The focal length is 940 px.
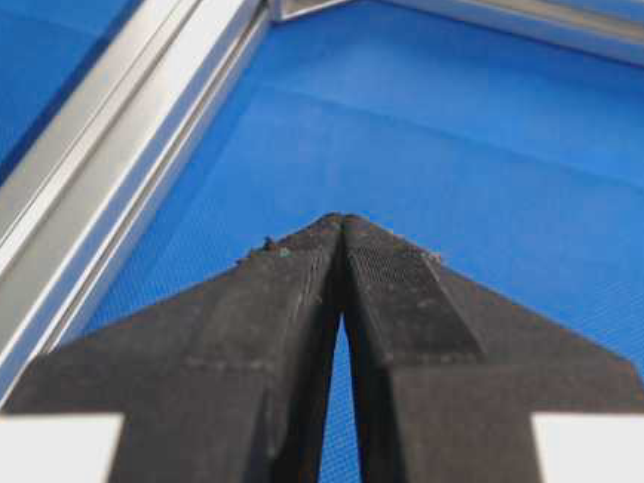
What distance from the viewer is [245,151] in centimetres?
29.5

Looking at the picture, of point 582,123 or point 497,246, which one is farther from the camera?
point 582,123

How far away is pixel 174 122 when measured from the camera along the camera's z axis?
0.908ft

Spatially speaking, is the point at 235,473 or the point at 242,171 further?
the point at 242,171

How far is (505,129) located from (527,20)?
0.151 feet

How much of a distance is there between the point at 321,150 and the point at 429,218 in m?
0.042

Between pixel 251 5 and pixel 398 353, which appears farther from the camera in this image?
pixel 251 5

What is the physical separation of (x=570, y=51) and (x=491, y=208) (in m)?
0.080

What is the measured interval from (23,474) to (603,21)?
11.62 inches

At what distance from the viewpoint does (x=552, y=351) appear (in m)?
0.081

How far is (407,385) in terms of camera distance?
7.2 centimetres

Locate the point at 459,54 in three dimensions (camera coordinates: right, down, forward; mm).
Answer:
(48, -65, 325)

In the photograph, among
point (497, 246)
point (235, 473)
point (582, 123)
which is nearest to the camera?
point (235, 473)

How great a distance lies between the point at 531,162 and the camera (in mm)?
295

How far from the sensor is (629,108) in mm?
311

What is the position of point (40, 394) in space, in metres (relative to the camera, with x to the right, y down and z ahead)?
(-0.022, 0.012, 0.073)

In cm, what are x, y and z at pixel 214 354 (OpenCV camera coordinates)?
(-0.9, 1.0, 8.0)

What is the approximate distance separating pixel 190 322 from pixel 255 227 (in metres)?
0.187

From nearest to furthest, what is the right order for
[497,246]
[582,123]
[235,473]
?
[235,473]
[497,246]
[582,123]

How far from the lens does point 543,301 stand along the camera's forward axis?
0.866 ft

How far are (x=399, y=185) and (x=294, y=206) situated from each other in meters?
0.033

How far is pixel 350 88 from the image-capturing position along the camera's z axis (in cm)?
31.4

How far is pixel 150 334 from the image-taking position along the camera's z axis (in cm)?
8.6
